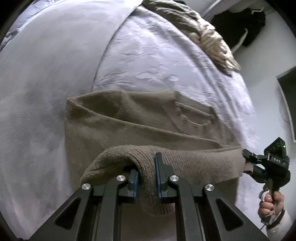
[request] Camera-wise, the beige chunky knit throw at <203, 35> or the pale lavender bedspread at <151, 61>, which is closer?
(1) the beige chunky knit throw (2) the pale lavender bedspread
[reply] (2)
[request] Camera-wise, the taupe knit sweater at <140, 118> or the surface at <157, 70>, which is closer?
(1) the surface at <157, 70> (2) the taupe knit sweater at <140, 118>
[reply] (2)
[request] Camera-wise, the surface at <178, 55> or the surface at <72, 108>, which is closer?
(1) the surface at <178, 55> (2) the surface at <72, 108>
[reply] (2)
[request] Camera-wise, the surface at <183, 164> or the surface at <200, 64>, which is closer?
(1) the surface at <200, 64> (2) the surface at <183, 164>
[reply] (2)
